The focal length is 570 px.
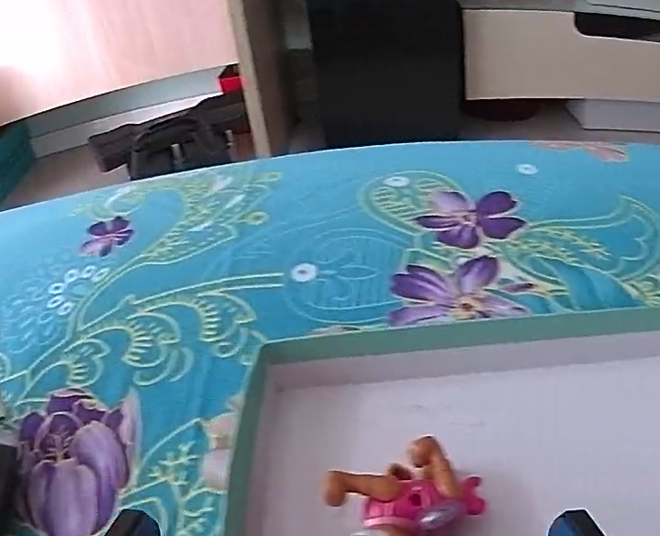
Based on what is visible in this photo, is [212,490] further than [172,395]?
No

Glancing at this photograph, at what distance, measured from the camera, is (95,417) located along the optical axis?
267mm

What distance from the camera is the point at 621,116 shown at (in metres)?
1.321

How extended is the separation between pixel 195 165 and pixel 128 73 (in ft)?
1.201

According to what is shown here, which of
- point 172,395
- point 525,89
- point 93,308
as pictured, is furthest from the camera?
point 525,89

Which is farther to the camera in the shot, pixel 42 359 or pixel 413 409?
pixel 42 359

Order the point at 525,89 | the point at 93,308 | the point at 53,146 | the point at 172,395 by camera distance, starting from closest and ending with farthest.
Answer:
the point at 172,395 < the point at 93,308 < the point at 525,89 < the point at 53,146

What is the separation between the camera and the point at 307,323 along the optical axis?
0.295 meters

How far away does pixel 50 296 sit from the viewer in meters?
0.344

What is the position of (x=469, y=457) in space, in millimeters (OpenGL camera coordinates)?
(57, -76, -215)

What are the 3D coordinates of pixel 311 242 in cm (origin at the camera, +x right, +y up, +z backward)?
(-1.1, 1.5, -34.2)

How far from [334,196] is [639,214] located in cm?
20.2

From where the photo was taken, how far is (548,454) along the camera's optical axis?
0.687 feet

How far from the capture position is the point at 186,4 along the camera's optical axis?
1.272 meters

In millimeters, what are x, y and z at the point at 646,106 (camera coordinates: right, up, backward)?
(820, 461, -1284)

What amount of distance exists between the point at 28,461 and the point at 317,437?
155mm

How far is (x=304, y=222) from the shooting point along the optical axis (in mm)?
358

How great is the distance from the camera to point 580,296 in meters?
0.281

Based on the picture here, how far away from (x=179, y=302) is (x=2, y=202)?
4.933 feet

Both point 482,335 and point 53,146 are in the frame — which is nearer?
point 482,335

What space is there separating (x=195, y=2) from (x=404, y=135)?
61.8cm

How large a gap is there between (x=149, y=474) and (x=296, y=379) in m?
0.082

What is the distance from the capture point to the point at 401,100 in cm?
125.6
